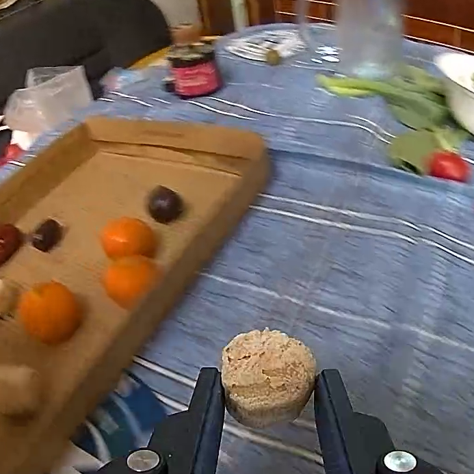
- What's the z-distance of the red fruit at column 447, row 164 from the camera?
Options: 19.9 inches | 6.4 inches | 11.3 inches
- 11.3 inches
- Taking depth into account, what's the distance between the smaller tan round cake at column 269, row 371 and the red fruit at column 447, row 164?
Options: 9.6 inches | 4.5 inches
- 9.6 inches
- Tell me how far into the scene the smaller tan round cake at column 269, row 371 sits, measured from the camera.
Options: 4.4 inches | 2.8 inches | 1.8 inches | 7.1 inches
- 4.4 inches
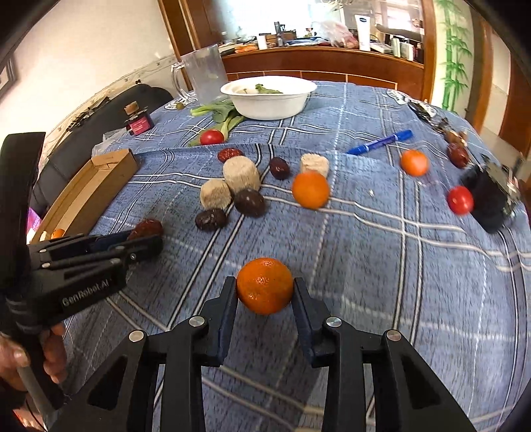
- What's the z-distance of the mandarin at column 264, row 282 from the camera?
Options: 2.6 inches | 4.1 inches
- 4.1 inches
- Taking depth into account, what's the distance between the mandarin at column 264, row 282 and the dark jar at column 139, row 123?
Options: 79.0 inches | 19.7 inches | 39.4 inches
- 19.7 inches
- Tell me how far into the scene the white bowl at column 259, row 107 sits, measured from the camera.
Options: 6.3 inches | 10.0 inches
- 10.0 inches
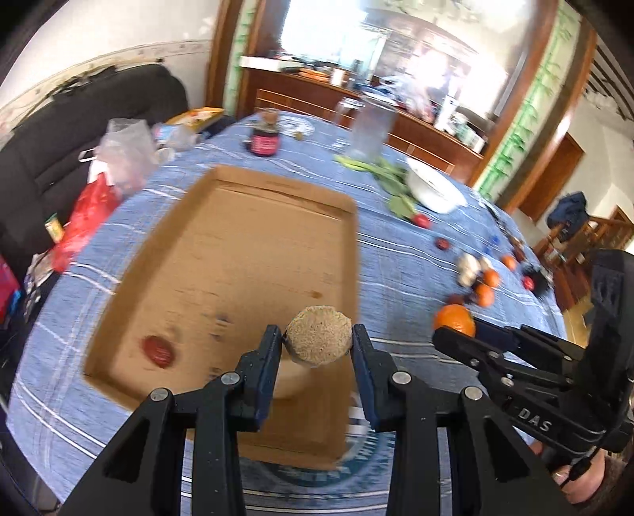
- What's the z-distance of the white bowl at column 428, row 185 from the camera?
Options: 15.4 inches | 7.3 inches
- 15.4 inches
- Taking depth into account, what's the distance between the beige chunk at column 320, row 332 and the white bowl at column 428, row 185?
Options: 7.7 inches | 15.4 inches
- 15.4 inches
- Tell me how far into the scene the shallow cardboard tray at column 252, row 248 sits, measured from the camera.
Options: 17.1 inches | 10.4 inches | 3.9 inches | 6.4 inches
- 10.4 inches
